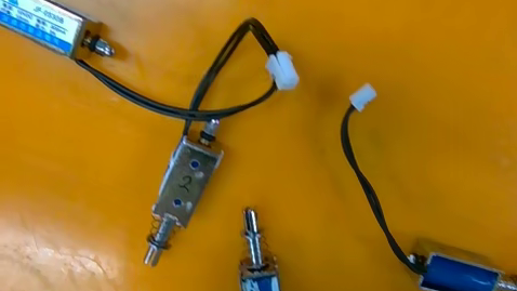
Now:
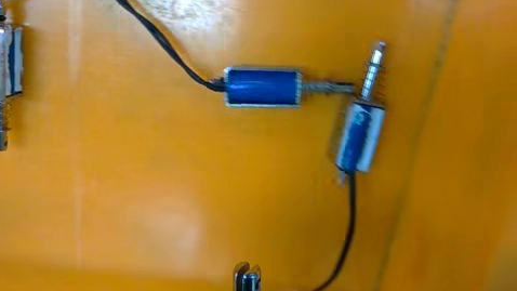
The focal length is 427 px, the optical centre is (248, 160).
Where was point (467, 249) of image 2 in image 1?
out of view
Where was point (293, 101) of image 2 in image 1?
out of view
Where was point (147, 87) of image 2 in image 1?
[327, 235]
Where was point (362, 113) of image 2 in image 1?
out of view
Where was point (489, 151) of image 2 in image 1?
out of view
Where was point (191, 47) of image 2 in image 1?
[388, 210]
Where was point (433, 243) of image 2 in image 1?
out of view
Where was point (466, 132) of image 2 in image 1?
out of view
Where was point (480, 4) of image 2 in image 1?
out of view
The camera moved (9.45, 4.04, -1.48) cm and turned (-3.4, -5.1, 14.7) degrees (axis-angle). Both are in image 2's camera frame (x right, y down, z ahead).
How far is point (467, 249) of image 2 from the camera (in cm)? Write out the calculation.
In image 1: out of view, so can't triangulate
Depth by eye ~ 14.6 cm
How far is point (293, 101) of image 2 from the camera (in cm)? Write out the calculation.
In image 1: out of view, so can't triangulate
Depth by eye ~ 16.7 cm
